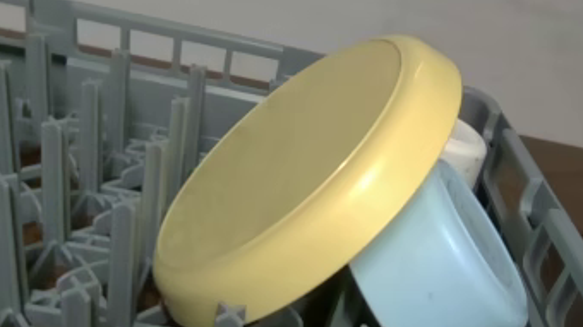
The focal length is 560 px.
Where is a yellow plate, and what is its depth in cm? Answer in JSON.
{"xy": [307, 177], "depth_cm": 22.1}
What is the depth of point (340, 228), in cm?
19.9
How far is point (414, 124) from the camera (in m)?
0.211
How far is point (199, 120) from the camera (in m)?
0.397
